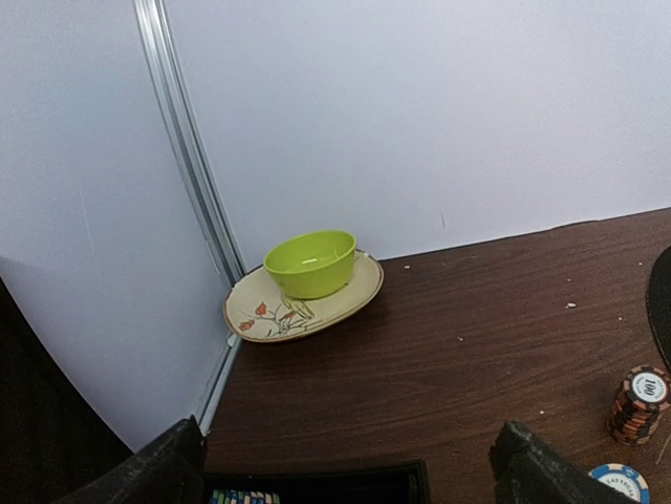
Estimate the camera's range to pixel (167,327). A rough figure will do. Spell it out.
Thirty-five centimetres

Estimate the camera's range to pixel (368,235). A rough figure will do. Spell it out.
Forty-nine centimetres

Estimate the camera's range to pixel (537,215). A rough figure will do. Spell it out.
Forty-six centimetres

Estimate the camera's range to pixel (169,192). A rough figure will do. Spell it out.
Forty centimetres

